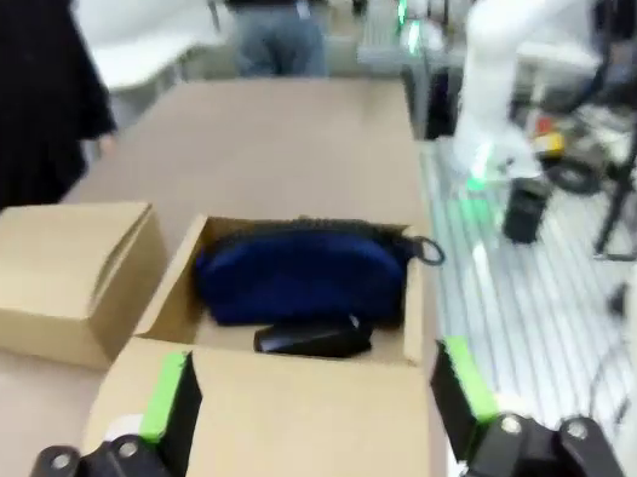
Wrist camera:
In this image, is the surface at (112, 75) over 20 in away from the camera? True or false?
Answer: True
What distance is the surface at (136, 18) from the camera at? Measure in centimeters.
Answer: 262.5 cm, roughly.
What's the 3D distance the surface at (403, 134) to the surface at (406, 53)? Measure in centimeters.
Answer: I'd say 127.9 cm.
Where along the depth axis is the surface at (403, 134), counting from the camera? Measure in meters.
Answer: 0.805 m, roughly.
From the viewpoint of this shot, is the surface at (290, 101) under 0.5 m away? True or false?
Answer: False
